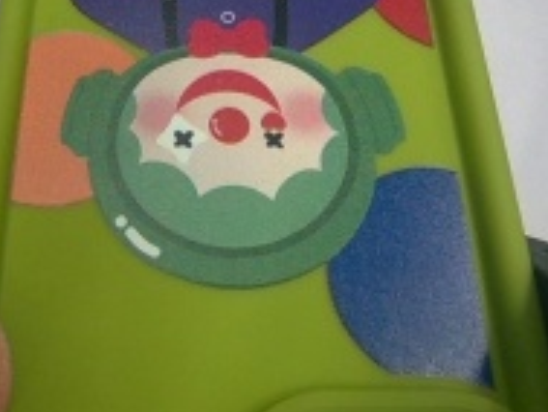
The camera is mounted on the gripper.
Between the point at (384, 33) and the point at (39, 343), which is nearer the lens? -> The point at (39, 343)
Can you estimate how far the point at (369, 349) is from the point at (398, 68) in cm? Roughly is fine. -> ~4cm
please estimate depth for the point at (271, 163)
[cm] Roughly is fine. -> ~8cm
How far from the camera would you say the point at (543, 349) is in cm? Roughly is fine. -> ~8cm
